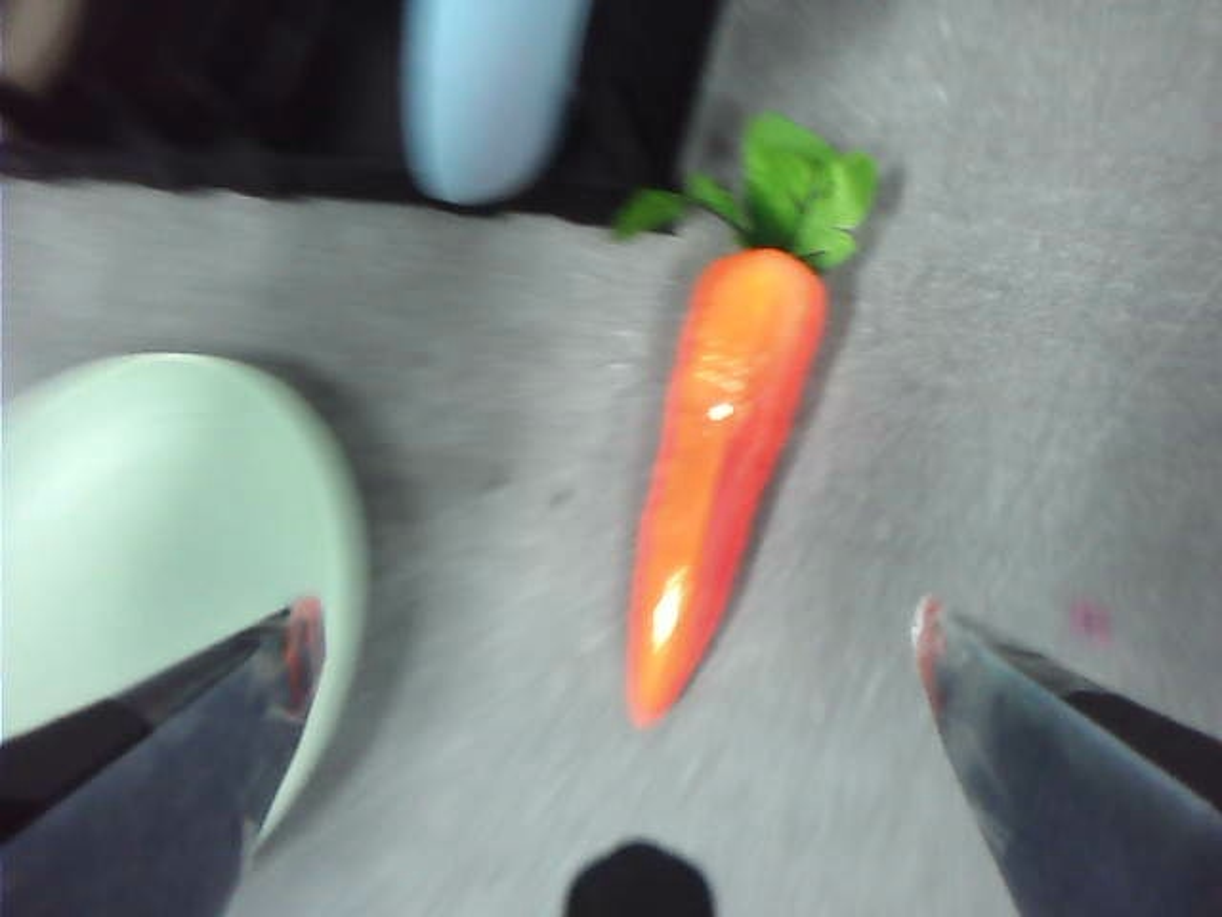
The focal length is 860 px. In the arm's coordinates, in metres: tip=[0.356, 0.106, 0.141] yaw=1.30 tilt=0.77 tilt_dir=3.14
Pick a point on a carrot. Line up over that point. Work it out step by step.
Carrot: pixel (726, 440)
Going straight down, the gripper lands at: (731, 699)
Error right in the image ≈ 0.005 m
Error up in the image ≈ 0.068 m
Image right, in the arm's axes = (cos(yaw), sin(yaw)) = (cos(1.30), sin(1.30)) = (0.267, 0.964)
Image up, in the arm's axes = (-sin(yaw), cos(yaw)) = (-0.964, 0.267)
Move = error right × image right + error up × image up = 0.005 × (0.267, 0.964) + 0.068 × (-0.964, 0.267) = (-0.064, 0.023) m
Target = tip + move = (0.356, 0.106) + (-0.064, 0.023) = (0.292, 0.129) m
Distance to move = √((-0.064)² + 0.023²) = 0.068 m
Lined up to begin with (within 0.02 m)? 0.068 ≥ 0.02, so no
